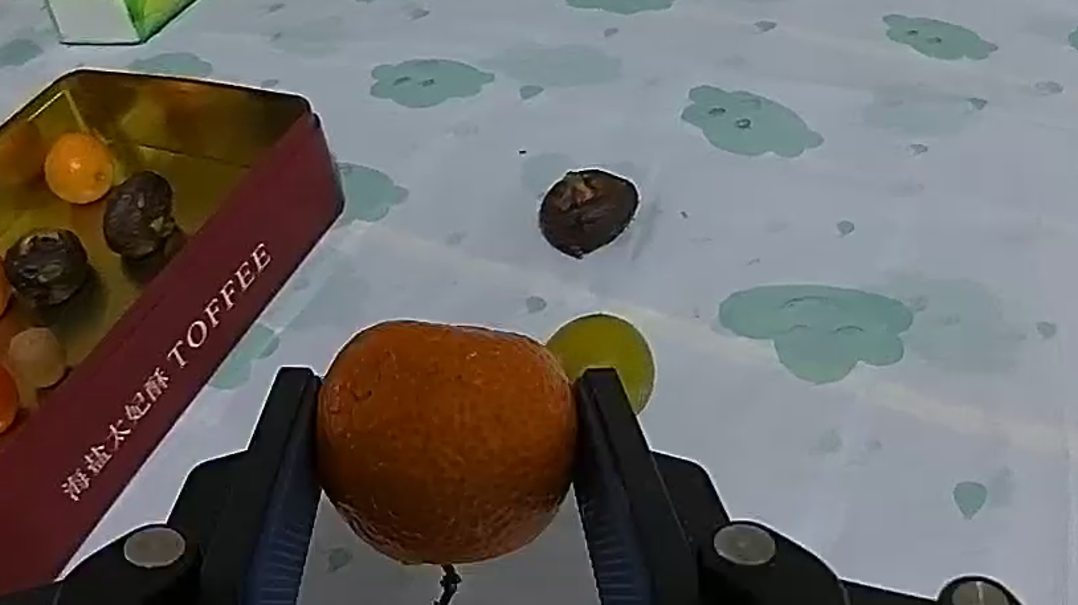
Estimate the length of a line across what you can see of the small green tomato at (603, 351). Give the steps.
Real span ≈ 3.3 cm
Edge pixels: (559, 328), (655, 379)
Apparent span = √((655 - 559)² + (379 - 328)²) = 109 px
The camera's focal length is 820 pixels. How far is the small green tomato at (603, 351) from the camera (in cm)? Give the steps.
Depth = focal length · real span / apparent span = 820 · 3.3 / 109 = 24.8 cm
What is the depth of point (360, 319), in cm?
30.1
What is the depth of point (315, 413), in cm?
10.7
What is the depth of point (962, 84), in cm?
34.7
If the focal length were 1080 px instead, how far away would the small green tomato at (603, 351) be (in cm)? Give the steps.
Depth = focal length · real span / apparent span = 1080 · 3.3 / 109 = 32.7 cm
